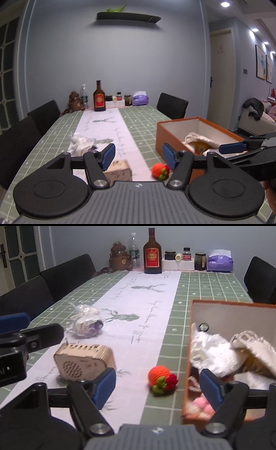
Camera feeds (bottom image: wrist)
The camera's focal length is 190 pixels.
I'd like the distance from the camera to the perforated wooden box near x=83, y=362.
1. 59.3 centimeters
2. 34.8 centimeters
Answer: 2.
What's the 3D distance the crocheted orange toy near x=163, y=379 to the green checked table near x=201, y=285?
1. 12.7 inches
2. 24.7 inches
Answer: 2.
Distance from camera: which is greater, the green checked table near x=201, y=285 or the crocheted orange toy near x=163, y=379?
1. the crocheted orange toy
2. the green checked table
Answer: 2.
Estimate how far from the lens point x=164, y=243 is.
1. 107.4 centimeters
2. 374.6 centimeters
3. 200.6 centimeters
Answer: 1.
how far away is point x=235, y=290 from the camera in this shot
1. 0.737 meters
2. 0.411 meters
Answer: 1.
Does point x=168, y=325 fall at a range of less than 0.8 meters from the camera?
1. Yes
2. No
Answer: 1.
